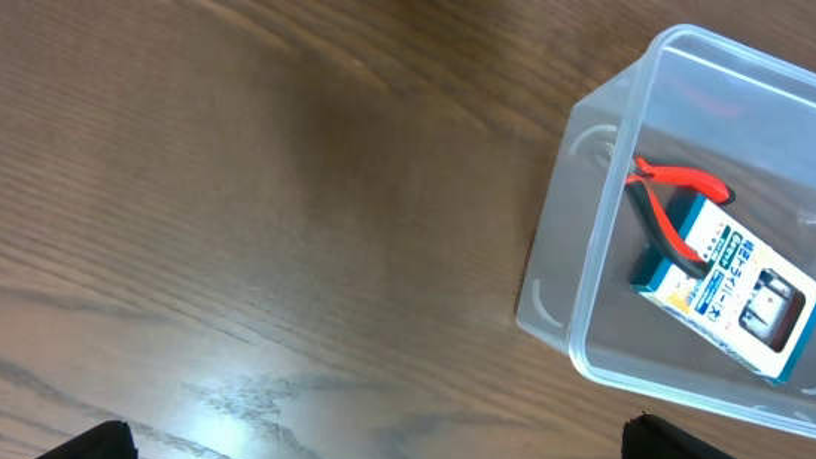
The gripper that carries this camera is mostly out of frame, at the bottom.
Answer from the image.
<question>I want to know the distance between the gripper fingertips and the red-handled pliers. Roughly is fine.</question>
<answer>333 mm</answer>
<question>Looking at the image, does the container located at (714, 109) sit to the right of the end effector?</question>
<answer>yes</answer>
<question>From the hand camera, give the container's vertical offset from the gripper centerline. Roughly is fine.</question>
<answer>up: 29 mm</answer>
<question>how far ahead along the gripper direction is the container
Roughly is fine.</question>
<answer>248 mm</answer>
